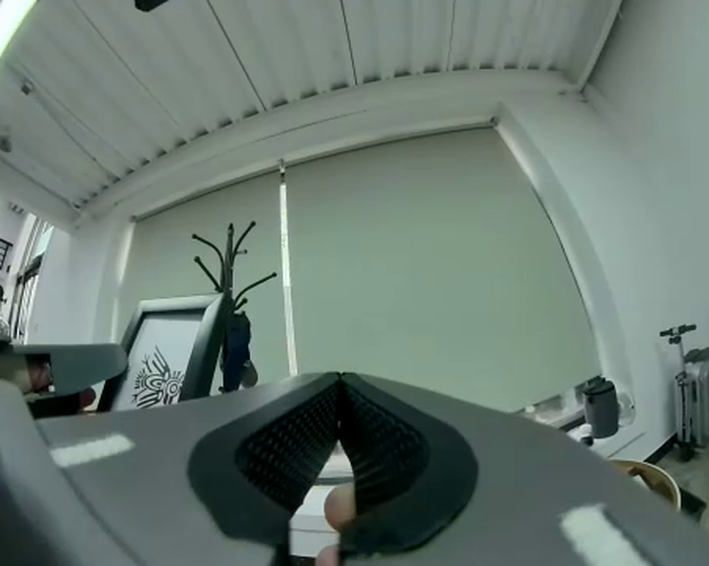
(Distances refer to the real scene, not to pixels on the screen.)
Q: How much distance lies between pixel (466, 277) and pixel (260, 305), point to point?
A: Close to 120.9 cm.
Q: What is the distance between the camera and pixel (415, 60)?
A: About 122.2 cm from the camera.
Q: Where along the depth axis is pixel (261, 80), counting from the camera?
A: It's about 120.7 cm away.
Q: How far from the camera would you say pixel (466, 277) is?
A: Pixel (466, 277) sits about 124.6 cm away.
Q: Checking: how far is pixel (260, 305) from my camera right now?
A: It's roughly 138.0 cm from the lens.
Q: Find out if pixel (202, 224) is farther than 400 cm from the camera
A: Nope
